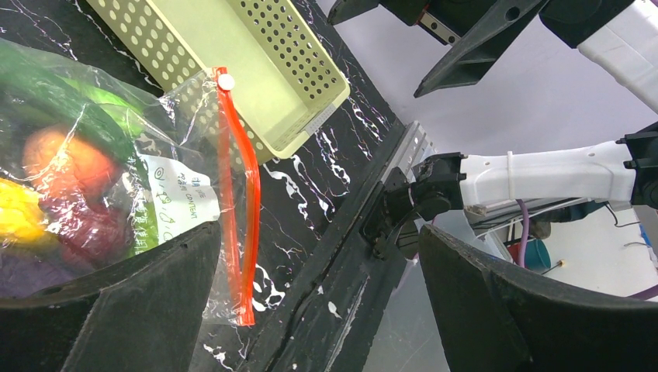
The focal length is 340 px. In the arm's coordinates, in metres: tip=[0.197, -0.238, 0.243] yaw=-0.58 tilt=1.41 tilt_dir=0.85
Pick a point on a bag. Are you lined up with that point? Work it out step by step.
Bag: at (129, 164)
Where the gripper would land, going straight down: (145, 294)
Gap right in the image ≈ -0.055 m
Gap up in the image ≈ 0.080 m
Image right, in the arm's axes = (cos(yaw), sin(yaw)) = (cos(-0.58), sin(-0.58)) = (0.836, -0.548)
Image up, in the arm's axes = (-sin(yaw), cos(yaw)) = (0.548, 0.836)
Move = gap right × image right + gap up × image up = -0.055 × (0.836, -0.548) + 0.080 × (0.548, 0.836) = (-0.002, 0.097) m
Goal = tip + move = (0.197, -0.238) + (-0.002, 0.097) = (0.195, -0.141) m
Length of the move = √((-0.002)² + 0.097²) = 0.097 m
Lined up (within 0.02 m)? 0.097 ≥ 0.02, so no
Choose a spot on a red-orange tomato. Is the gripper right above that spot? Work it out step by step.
Red-orange tomato: at (69, 168)
Where the gripper would land, going straight down: (145, 294)
Gap right in the image ≈ -0.088 m
Gap up in the image ≈ 0.069 m
Image right, in the arm's axes = (cos(yaw), sin(yaw)) = (cos(-0.58), sin(-0.58)) = (0.836, -0.548)
Image up, in the arm's axes = (-sin(yaw), cos(yaw)) = (0.548, 0.836)
Move = gap right × image right + gap up × image up = -0.088 × (0.836, -0.548) + 0.069 × (0.548, 0.836) = (-0.036, 0.106) m
Goal = tip + move = (0.197, -0.238) + (-0.036, 0.106) = (0.161, -0.132) m
Length of the move = √((-0.036)² + 0.106²) = 0.112 m
Lined up (within 0.02 m)? 0.112 ≥ 0.02, so no
